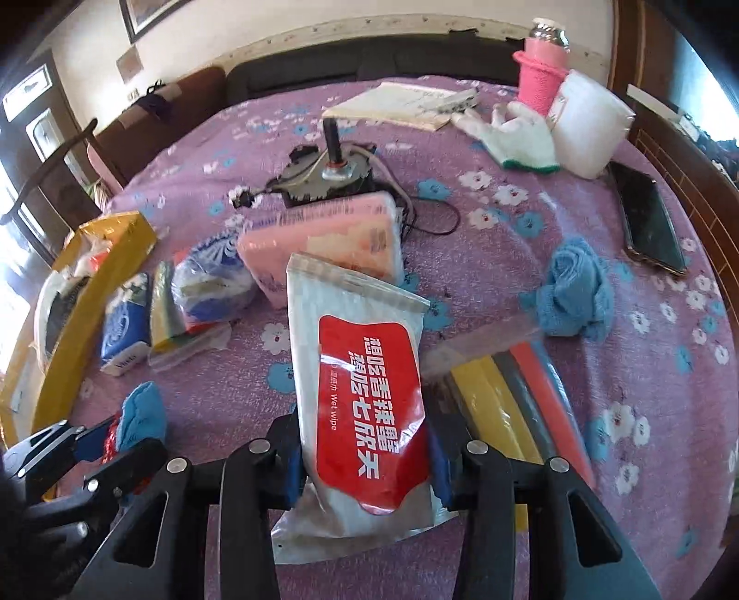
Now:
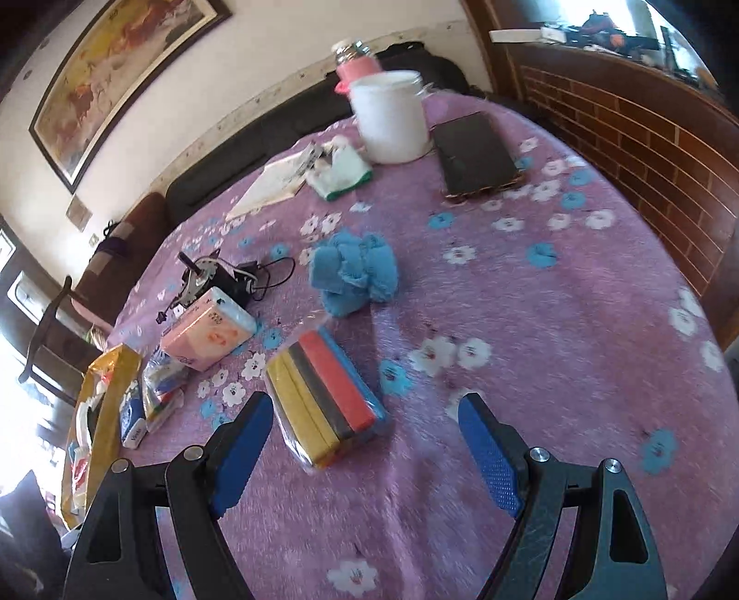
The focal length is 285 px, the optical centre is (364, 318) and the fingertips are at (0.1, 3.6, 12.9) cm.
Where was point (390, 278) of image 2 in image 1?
[609, 321]
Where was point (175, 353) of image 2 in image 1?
[261, 266]
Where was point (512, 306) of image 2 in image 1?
[665, 398]
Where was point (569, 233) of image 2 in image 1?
[703, 353]
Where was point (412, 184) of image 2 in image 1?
[593, 209]
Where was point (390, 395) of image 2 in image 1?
[601, 462]
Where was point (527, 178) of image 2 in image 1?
[685, 276]
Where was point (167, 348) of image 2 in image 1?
[251, 251]
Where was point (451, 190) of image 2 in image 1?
[634, 245]
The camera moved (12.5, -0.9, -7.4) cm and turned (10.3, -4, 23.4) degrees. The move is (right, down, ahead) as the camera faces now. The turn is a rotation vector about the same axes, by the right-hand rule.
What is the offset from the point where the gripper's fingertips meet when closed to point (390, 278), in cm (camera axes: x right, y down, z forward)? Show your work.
In image 1: (609, 321)
Lens distortion: too large to triangulate
Depth ≈ 18.7 cm
Right of the camera = (x − centre x) × depth / focal length = (390 − 364) × 18.7 / 285 = 1.7 cm
Down from the camera = (y − centre y) × depth / focal length = (278 − 318) × 18.7 / 285 = -2.6 cm
From the fingertips = (right, down, depth) − fingertips = (1.7, -2.6, 18.7) − (0.1, 3.6, 12.9) = (1.6, -6.2, 5.8) cm
Is that point where the fingertips would close? no
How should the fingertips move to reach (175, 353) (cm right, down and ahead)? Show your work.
In image 1: (261, 266)
Lens distortion: too large to triangulate
Depth ≈ 20.9 cm
Right of the camera ≈ -16.7 cm
Down from the camera ≈ 3.1 cm
From the fingertips = (right, down, depth) − fingertips = (-16.7, 3.1, 20.9) − (0.1, 3.6, 12.9) = (-16.8, -0.5, 8.0) cm
Is that point where the fingertips would close? no
